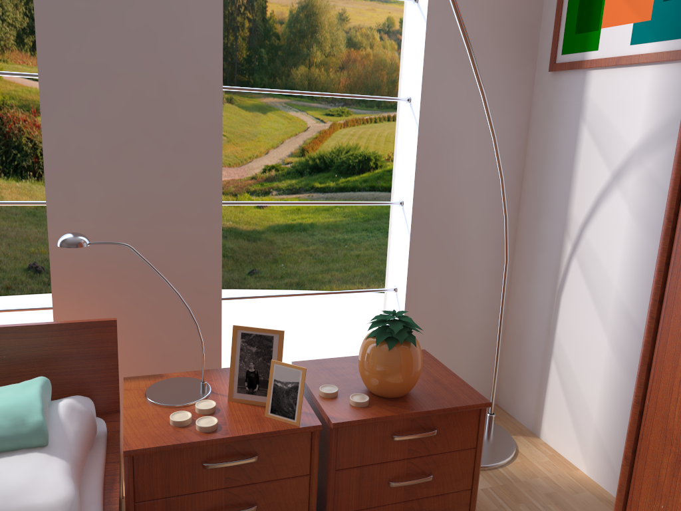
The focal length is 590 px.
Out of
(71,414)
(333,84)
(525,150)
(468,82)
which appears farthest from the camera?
(333,84)

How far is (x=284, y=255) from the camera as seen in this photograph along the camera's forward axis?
4033 mm

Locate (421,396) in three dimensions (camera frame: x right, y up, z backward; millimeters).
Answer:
(213, -372, -1552)

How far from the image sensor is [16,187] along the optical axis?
3.55 metres

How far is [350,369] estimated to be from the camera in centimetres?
170

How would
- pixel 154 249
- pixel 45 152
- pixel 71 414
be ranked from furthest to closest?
pixel 154 249
pixel 45 152
pixel 71 414

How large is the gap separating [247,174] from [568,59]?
2.34 m

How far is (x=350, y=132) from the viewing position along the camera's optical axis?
3.88m

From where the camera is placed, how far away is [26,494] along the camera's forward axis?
1143 mm

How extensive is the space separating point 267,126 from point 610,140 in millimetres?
2423

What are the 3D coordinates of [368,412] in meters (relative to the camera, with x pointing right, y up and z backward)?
(0.07, -0.39, -1.45)

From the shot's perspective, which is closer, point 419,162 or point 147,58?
point 147,58

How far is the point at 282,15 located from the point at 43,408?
301cm

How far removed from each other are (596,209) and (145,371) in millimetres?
1565

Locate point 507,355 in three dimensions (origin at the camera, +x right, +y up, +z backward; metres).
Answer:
(0.68, -0.41, -2.39)

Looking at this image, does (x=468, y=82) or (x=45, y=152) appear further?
(x=468, y=82)

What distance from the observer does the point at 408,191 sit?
216 cm

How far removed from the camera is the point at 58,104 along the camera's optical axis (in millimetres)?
1681

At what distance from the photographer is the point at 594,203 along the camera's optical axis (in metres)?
1.92

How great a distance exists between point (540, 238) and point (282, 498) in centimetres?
133

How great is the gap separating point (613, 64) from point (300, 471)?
1497 mm

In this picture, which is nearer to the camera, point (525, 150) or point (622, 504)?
point (622, 504)

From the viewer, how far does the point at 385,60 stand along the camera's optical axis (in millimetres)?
3783
